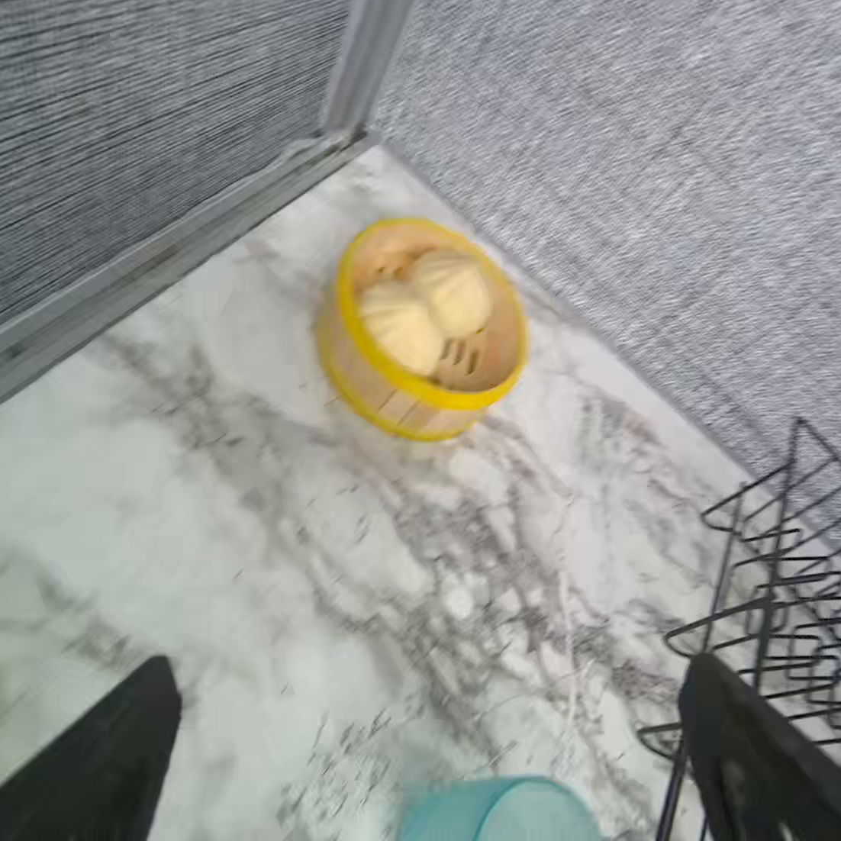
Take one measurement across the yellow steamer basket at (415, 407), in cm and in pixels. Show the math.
Real size ≈ 14.8 cm
Opposite edges: (342, 255), (491, 404)
Size in the image = √((491 - 342)² + (404 - 255)²) = 211 px
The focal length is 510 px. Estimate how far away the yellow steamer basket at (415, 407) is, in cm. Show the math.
Depth = focal length · real size / size in the image = 510 · 14.8 / 211 = 35.8 cm
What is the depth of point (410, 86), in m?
0.560
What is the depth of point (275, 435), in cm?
35.4
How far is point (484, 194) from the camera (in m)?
0.593
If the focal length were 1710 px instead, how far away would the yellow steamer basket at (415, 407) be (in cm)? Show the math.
Depth = focal length · real size / size in the image = 1710 · 14.8 / 211 = 119.9 cm
